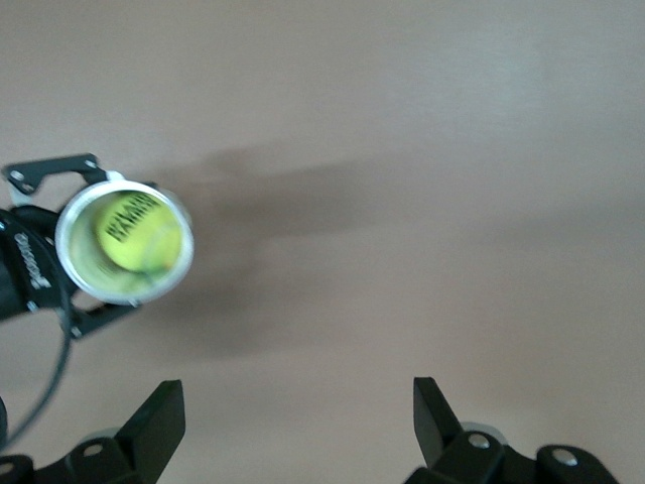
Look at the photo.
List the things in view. Ball, clear container, black grippers, cable, plain surface
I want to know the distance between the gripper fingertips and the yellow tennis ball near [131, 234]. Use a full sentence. From the end effector fingertips to the yellow tennis ball near [131, 234] it is 6.6 in.
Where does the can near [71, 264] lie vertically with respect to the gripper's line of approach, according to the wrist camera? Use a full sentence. To bring the jaws onto the can near [71, 264] vertically in the wrist view, the gripper should travel 1.4 in up.
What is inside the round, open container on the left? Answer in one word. Ball
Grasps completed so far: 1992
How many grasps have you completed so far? I have completed 1992 grasps so far.
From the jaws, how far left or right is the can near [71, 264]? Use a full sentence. The sideways correction needed to align the end effector with the can near [71, 264] is 5.9 in left.
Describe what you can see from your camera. A yellow-green ball with dark lettering sits inside a round, open container on the left, next to a black gripper with a cable. Two black fingertips reach in from the bottom edge. Behind everything is a plain, greyish-beige surface with a soft shadow on it.
